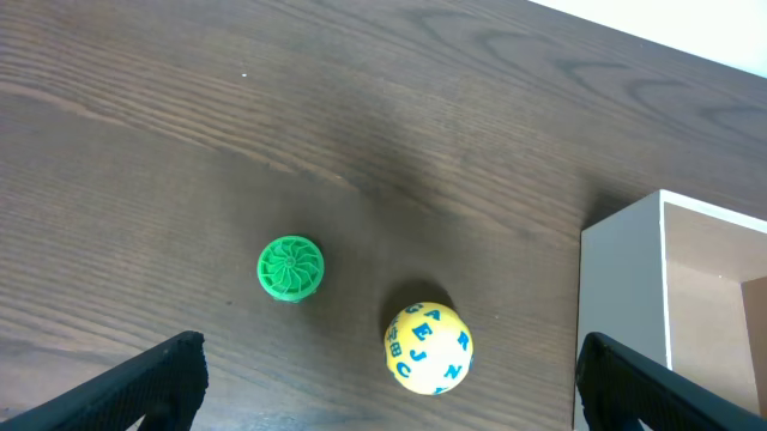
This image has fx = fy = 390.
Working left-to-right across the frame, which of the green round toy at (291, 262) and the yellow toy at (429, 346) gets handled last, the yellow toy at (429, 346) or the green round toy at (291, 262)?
the yellow toy

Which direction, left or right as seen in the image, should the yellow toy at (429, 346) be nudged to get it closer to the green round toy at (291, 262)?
left

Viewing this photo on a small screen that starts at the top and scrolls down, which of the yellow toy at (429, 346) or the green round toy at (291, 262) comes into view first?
the green round toy

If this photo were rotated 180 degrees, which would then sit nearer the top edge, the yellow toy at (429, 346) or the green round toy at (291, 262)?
the yellow toy

